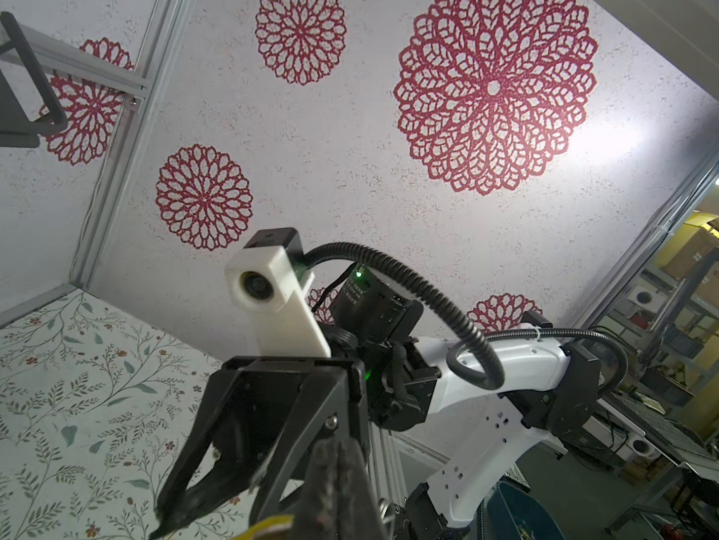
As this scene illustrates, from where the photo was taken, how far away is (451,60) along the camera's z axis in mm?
644

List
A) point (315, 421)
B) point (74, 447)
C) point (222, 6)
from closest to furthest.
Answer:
point (315, 421), point (74, 447), point (222, 6)

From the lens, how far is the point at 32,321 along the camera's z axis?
537 mm

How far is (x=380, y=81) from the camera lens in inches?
25.41

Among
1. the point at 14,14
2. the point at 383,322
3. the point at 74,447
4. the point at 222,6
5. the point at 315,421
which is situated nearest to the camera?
the point at 315,421

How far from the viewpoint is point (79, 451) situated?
1.398ft

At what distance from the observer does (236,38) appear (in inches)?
23.93

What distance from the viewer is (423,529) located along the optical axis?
0.51 metres

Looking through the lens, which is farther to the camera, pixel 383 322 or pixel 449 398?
pixel 449 398

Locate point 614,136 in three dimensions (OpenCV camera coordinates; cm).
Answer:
(50.6, -25.0, 70.3)

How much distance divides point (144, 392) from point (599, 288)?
95.7 cm

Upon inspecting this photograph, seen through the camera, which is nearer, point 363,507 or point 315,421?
point 363,507

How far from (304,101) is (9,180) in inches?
19.18

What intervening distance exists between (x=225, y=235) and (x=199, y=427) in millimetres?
598

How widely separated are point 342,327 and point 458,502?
37.5cm

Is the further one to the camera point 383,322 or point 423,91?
point 423,91

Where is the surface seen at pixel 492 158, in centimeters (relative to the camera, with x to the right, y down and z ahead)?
(26.9, -21.4, 70.0)

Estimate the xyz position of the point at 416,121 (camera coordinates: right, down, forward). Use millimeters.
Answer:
(110, -277, 671)

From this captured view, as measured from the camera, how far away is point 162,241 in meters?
0.71

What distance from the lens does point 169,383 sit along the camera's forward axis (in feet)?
1.96

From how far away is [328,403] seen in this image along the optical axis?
18.5cm

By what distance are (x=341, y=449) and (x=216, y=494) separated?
0.450 ft

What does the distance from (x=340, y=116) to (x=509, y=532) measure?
34.76 inches
